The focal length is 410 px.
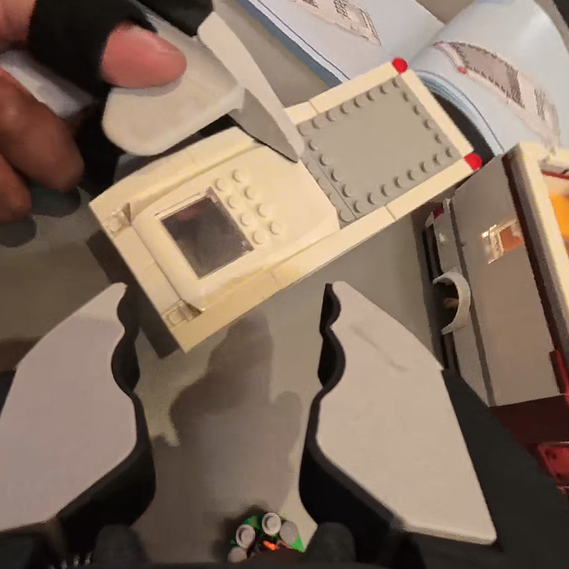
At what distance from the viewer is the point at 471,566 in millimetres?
58

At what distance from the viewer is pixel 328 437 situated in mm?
75

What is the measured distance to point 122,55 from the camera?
0.12 metres

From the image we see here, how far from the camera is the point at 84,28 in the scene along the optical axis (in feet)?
0.39

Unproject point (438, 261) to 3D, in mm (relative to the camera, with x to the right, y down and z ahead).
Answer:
(83, -11, 247)

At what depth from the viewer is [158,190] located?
14.9 cm

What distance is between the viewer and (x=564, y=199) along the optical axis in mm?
232

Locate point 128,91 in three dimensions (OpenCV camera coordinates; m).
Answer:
(-0.053, -0.063, 0.135)

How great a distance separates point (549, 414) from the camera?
174mm

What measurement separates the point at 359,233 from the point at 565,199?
0.419 feet

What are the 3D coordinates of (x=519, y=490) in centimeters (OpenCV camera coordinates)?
(3.7, 3.3, 6.9)

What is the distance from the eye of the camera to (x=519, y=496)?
6.9 centimetres

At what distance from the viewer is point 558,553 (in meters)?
0.06
